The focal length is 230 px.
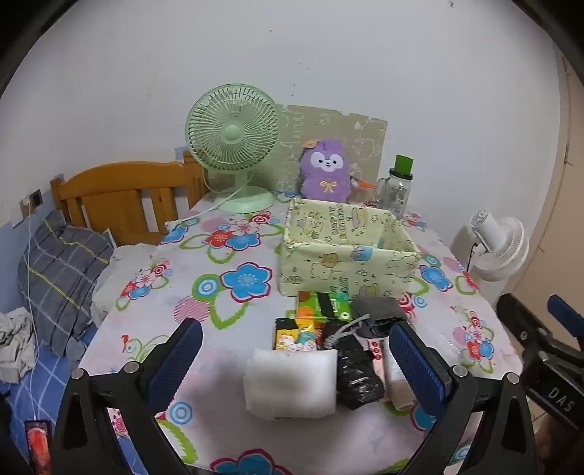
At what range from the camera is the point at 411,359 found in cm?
7.9

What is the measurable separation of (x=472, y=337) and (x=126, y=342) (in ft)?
1.745

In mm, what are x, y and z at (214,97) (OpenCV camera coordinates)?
(-167, -329, 361)

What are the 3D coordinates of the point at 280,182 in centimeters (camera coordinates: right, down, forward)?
(-4.4, -23.7, 70.0)

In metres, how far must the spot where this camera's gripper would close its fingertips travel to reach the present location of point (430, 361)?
0.082

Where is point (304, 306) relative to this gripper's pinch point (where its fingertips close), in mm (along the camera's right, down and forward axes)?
(13, 32, 159)

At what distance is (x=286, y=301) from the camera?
32.8 cm

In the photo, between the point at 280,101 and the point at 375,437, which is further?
the point at 280,101

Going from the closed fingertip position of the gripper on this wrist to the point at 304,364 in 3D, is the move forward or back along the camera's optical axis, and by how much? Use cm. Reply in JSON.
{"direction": "forward", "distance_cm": 7.0}

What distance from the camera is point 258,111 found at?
396 mm

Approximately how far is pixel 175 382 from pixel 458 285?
503 millimetres

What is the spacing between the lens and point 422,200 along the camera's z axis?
0.713m

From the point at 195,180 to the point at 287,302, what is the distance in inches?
21.27

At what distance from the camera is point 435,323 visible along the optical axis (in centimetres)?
29.9

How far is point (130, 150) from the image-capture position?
0.591m

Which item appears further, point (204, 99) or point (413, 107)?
point (413, 107)

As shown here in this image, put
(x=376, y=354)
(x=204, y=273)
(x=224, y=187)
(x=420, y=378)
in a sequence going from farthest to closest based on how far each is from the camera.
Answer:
(x=224, y=187) > (x=204, y=273) > (x=376, y=354) > (x=420, y=378)

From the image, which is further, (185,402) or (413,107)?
(413,107)

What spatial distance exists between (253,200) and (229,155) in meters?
0.158

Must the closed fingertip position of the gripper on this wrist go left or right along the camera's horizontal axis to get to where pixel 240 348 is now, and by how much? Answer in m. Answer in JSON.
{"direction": "left", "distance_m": 0.066}

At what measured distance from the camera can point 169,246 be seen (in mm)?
414

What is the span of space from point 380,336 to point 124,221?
0.973 metres

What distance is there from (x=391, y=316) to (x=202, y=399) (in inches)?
9.89

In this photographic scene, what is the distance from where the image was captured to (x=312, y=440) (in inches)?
6.63

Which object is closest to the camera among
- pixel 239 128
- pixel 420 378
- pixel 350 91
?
pixel 420 378

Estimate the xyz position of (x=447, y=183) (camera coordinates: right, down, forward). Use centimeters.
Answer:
(57.4, -27.0, 66.8)

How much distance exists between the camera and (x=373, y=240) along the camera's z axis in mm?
429
